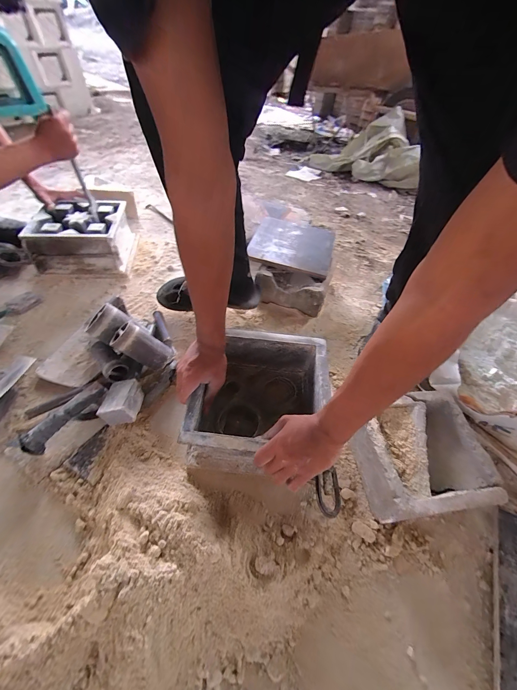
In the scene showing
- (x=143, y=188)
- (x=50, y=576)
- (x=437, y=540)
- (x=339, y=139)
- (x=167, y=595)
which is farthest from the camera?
(x=339, y=139)

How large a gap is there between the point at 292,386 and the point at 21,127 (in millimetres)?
2603

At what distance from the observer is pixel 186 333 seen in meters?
0.705

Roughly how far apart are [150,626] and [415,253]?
59.3 centimetres

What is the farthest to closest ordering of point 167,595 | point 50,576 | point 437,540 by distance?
1. point 437,540
2. point 50,576
3. point 167,595

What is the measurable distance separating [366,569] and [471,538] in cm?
21.2

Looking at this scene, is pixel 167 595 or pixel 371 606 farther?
pixel 371 606

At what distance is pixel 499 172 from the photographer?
16.2 cm

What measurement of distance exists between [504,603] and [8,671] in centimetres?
65.2

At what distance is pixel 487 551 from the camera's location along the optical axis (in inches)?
18.10

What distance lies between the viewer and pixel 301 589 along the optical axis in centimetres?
39.3

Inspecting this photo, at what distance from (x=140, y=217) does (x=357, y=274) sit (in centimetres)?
87.1

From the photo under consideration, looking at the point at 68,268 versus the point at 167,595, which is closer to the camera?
the point at 167,595

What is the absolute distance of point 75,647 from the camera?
32.6 centimetres

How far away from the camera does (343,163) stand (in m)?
1.588

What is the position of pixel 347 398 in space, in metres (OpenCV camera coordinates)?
(0.108, 0.065, 0.332)

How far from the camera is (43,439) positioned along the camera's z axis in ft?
1.476

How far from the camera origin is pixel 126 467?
1.499 feet

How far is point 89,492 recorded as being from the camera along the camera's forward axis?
0.449 m

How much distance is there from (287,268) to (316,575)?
666 mm

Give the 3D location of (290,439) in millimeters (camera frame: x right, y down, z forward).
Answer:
(46, 135, 391)

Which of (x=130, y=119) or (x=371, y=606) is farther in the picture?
(x=130, y=119)

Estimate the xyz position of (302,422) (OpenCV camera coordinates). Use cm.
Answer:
(6.5, 11.5, 40.9)
